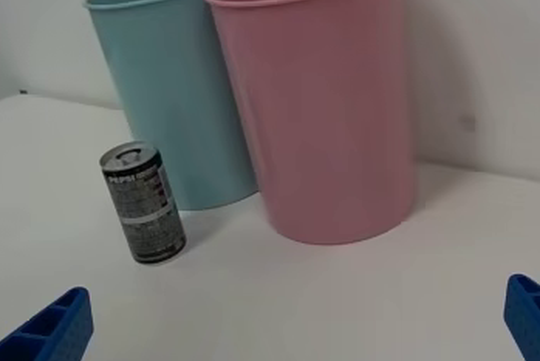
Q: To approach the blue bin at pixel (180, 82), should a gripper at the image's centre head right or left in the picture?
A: Left.
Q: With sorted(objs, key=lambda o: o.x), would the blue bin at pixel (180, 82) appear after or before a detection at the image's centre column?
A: Before.
